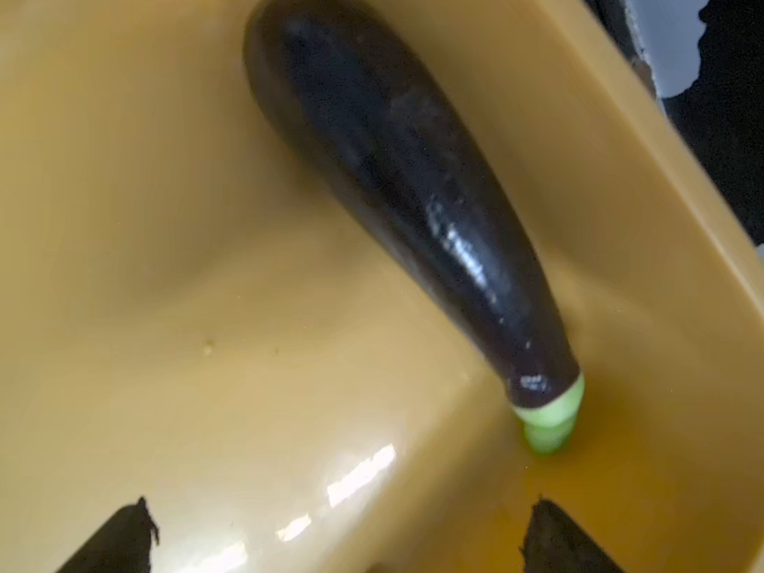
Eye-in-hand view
Q: If you stood in front of the camera, facing it, which way, right or left, would you turn your head to look straight at the yellow tray near column 22, row 299?
A: Right.
Q: Is there more horizontal room between the yellow tray near column 22, row 299 and the right edge of the photo than between it and the left edge?
A: Yes.
